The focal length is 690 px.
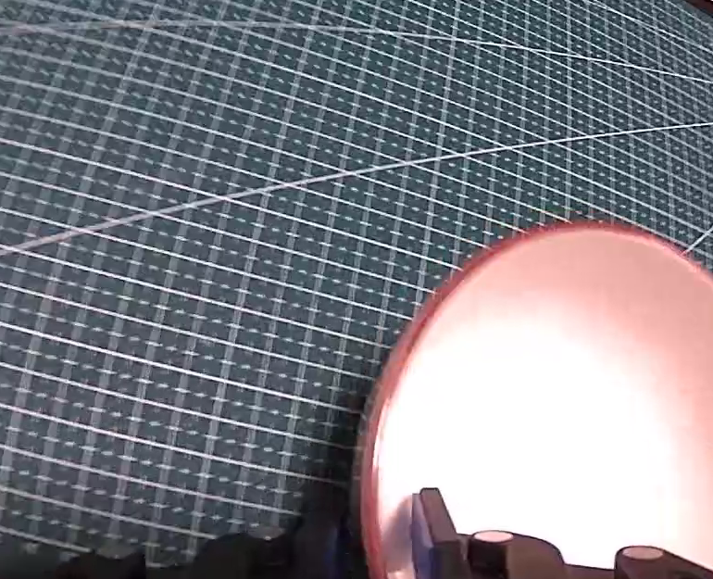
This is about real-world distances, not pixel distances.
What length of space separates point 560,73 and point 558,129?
0.027 metres

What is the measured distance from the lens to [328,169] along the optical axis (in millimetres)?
198

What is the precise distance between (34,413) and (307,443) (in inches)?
2.73

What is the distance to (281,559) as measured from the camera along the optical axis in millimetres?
99

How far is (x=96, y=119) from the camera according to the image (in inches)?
7.04

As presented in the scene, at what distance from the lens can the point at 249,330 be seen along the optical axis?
0.176m

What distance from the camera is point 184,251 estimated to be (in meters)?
0.177

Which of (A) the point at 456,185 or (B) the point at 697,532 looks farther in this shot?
(A) the point at 456,185

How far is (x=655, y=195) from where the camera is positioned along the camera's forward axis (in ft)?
0.792

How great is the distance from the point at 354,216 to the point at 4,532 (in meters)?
0.126

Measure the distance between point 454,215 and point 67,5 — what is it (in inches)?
5.39

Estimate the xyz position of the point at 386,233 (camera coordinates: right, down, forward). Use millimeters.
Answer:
(9, -16, 198)

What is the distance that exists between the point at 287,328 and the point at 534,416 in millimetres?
67

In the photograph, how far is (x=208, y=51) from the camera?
0.645 feet

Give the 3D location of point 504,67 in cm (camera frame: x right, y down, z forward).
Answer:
(5.2, -8.0, 23.4)

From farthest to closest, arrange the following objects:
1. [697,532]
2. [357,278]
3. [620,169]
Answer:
[620,169]
[357,278]
[697,532]

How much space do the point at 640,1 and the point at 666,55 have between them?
3.0cm

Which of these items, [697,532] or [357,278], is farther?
[357,278]

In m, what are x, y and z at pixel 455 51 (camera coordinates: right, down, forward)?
(0.034, -0.083, 0.229)

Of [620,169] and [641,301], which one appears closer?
[641,301]

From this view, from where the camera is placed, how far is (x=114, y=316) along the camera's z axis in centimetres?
16.5

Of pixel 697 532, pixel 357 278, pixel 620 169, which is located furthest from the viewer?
pixel 620 169

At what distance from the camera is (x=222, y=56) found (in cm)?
19.8
